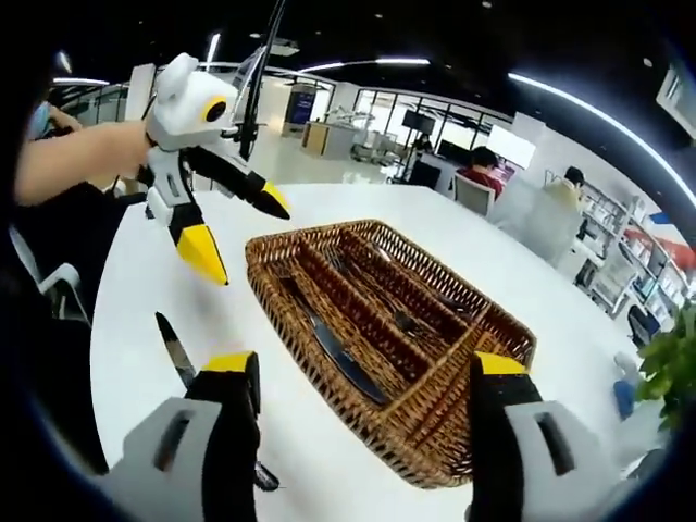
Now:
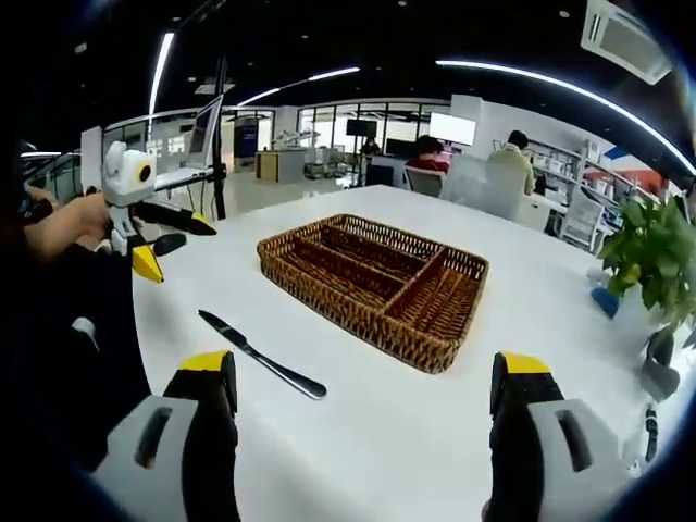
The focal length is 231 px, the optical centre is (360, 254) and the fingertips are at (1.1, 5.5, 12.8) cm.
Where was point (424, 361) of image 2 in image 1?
[418, 481]
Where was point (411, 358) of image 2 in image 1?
[403, 471]
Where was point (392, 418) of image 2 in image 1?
out of view
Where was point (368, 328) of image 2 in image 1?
[358, 422]
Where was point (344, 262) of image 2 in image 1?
[355, 301]
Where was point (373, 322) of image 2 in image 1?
[368, 422]
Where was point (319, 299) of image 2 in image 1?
[305, 351]
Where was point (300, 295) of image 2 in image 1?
[283, 332]
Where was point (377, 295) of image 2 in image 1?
[388, 361]
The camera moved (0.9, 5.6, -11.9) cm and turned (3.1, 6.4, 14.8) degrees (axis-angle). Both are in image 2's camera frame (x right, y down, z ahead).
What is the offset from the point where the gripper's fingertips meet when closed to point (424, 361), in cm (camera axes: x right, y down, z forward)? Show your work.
Match in image 1: (418, 481)
Lens distortion: too large to triangulate
Estimated depth ≈ 22.9 cm
Right of the camera ≈ 7.1 cm
Down from the camera ≈ 11.9 cm
Offset = (right, down, depth) − fingertips = (7.1, 11.9, 22.9) − (1.1, 5.5, 12.8) = (6.0, 6.4, 10.1) cm
If I closed now, would that point be between the fingertips? no
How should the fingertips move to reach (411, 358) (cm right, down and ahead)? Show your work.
Match in image 1: (403, 471)
Lens distortion: too large to triangulate
Estimated depth ≈ 23.9 cm
Right of the camera ≈ 5.8 cm
Down from the camera ≈ 11.9 cm
Offset = (right, down, depth) − fingertips = (5.8, 11.9, 23.9) − (1.1, 5.5, 12.8) = (4.7, 6.4, 11.1) cm
If I closed now, would that point be between the fingertips? no
